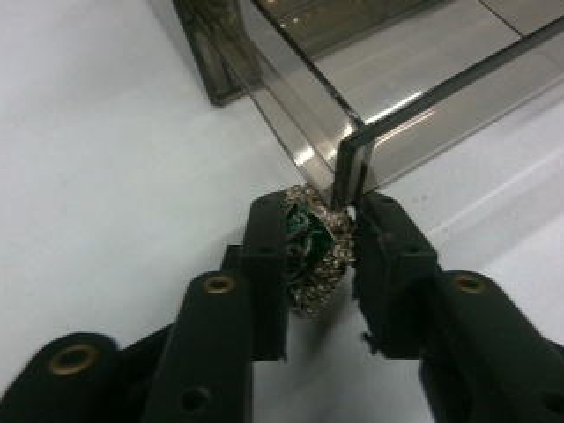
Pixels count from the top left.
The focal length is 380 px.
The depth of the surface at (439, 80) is 14.9 centimeters.
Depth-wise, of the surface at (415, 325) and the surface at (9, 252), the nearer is the surface at (415, 325).
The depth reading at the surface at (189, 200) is 13.6 centimeters.
